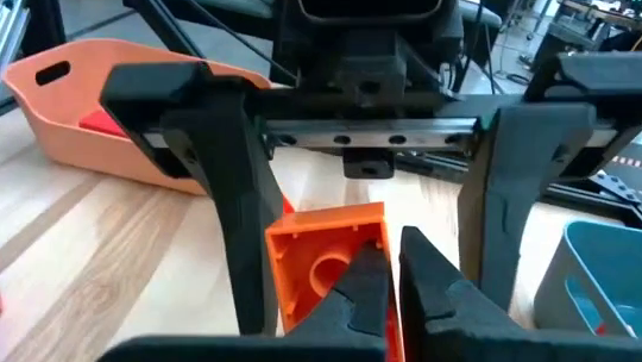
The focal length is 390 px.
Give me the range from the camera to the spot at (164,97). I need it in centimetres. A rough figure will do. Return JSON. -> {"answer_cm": 13}
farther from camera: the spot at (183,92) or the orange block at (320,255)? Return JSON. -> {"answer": "spot at (183,92)"}
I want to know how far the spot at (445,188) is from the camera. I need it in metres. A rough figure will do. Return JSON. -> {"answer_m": 0.46}
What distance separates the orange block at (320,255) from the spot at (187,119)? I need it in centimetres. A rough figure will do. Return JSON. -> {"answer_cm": 6}
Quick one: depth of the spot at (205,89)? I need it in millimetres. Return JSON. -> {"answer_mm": 134}
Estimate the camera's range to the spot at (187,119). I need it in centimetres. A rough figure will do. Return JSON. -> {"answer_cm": 12}
